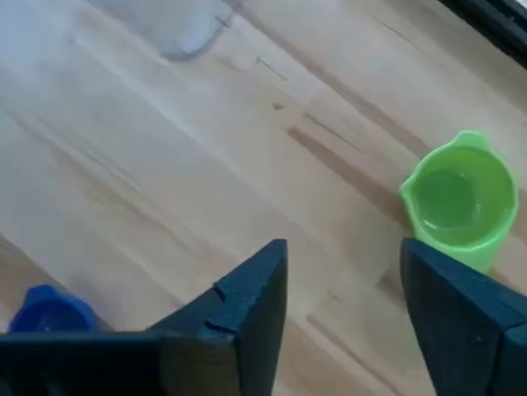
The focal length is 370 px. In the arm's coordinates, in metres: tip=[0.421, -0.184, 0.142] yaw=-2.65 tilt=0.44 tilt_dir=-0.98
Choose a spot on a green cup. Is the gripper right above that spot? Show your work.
Green cup: at (460, 189)
Going straight down, the gripper lands at: (339, 232)
Error right in the image ≈ 0.080 m
Error up in the image ≈ 0.029 m
Image right, in the arm's axes = (cos(yaw), sin(yaw)) = (cos(-2.65), sin(-2.65)) = (-0.882, -0.472)
Image up, in the arm's axes = (-sin(yaw), cos(yaw)) = (0.472, -0.882)
Move = error right · image right + error up · image up = 0.080 · (-0.882, -0.472) + 0.029 · (0.472, -0.882) = (-0.057, -0.063) m
New position = tip + move = (0.421, -0.184) + (-0.057, -0.063) = (0.364, -0.247) m
Length of the move = √((-0.057)² + (-0.063)²) = 0.085 m
Lined up (within 0.02 m)? 0.085 ≥ 0.02, so no
